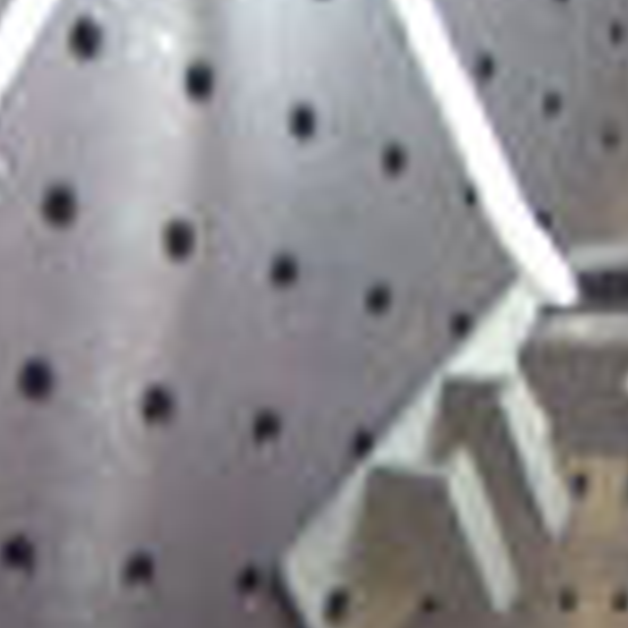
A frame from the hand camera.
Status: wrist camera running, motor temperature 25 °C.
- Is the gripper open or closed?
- It's not clear from this photo whether the gripper is open or closed.
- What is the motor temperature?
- The motor temperature is 25 °C.
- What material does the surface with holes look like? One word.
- Metal
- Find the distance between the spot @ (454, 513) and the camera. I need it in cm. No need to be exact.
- 18 cm.
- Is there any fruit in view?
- No, none in view.
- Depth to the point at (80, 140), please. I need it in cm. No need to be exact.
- 17 cm.
